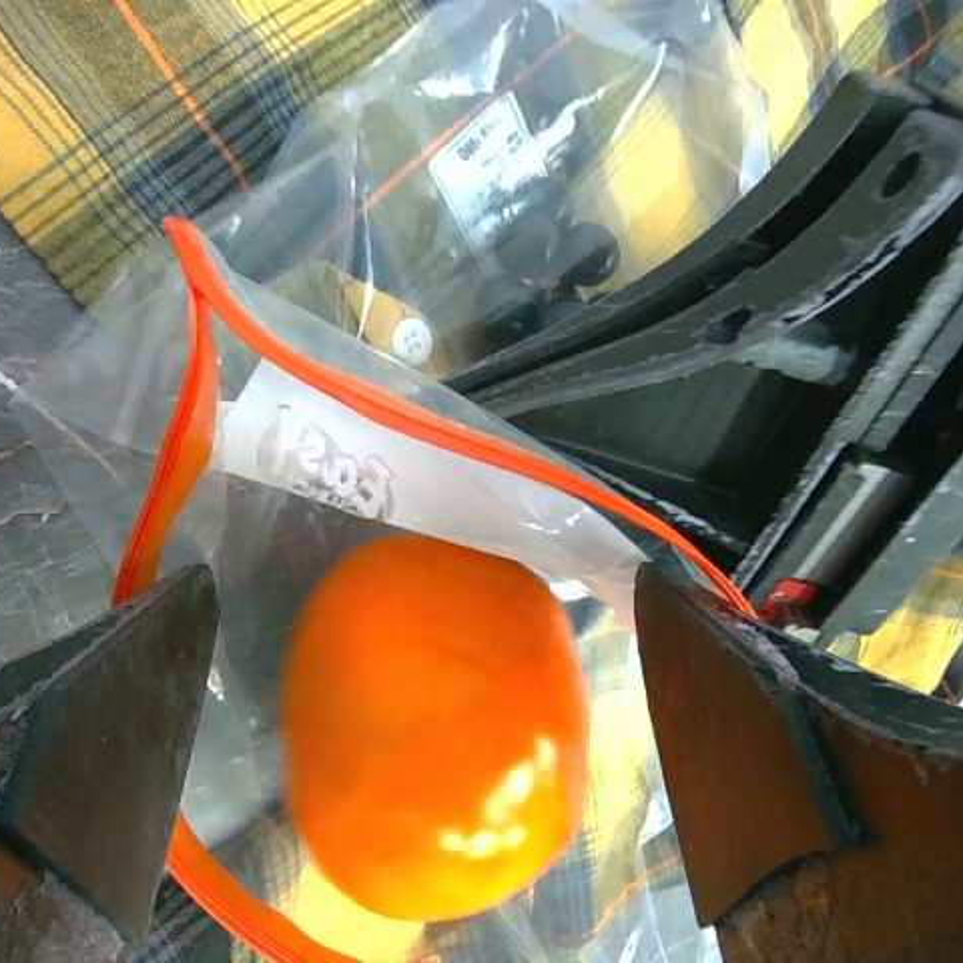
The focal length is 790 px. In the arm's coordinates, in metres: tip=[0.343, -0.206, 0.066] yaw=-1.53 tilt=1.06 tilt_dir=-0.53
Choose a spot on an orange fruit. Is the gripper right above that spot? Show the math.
Orange fruit: pixel (432, 711)
Where the gripper would land: (349, 567)
Gap right in the image ~ 0.001 m
Gap up in the image ~ -0.026 m
Image right, in the arm's axes = (cos(yaw), sin(yaw)) = (cos(-1.53), sin(-1.53)) = (0.041, -0.999)
Image up, in the arm's axes = (-sin(yaw), cos(yaw)) = (0.999, 0.041)
Move = gap right * image right + gap up * image up = 0.001 * (0.041, -0.999) + (-0.026) * (0.999, 0.041) = (-0.026, -0.002) m
New position = tip + move = (0.343, -0.206) + (-0.026, -0.002) = (0.317, -0.208) m
Distance to move = sqrt((-0.026)**2 + (-0.002)**2) = 0.026 m
Lined up (within 0.02 m)? 0.026 >= 0.02, so no
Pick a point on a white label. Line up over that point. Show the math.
White label: pixel (494, 155)
Where the gripper would land: (349, 567)
Gap right in the image ~ 0.076 m
Gap up in the image ~ 0.110 m
Image right, in the arm's axes = (cos(yaw), sin(yaw)) = (cos(-1.53), sin(-1.53)) = (0.041, -0.999)
Image up, in the arm's axes = (-sin(yaw), cos(yaw)) = (0.999, 0.041)
Move = gap right * image right + gap up * image up = 0.076 * (0.041, -0.999) + 0.110 * (0.999, 0.041) = (0.113, -0.071) m
New position = tip + move = (0.343, -0.206) + (0.113, -0.071) = (0.456, -0.277) m
Distance to move = sqrt(0.113**2 + (-0.071)**2) = 0.133 m
Lined up already (within 0.02 m)? 0.133 >= 0.02, so no
